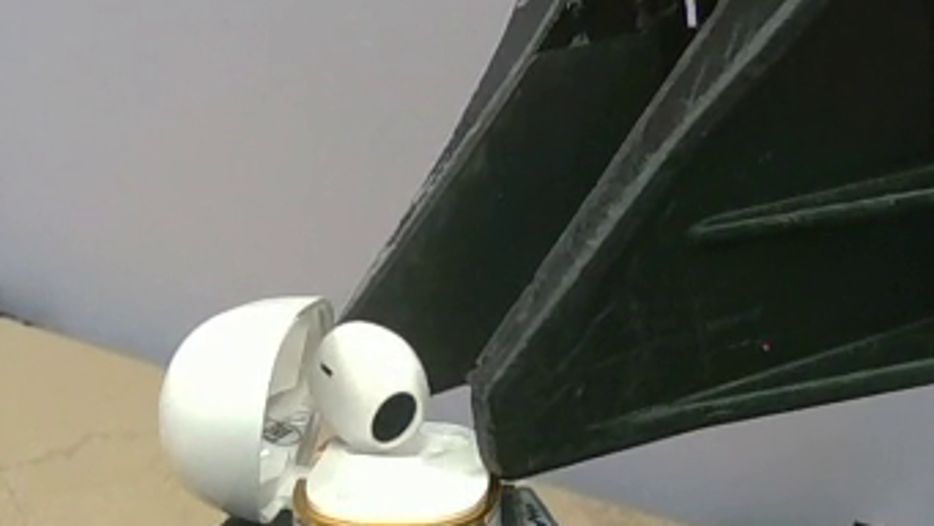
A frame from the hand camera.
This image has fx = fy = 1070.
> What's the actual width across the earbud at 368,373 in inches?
That'd be about 0.5 in.
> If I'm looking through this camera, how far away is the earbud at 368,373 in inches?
4.7 in from the camera.
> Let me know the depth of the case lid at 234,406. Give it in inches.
Roughly 4.2 in.
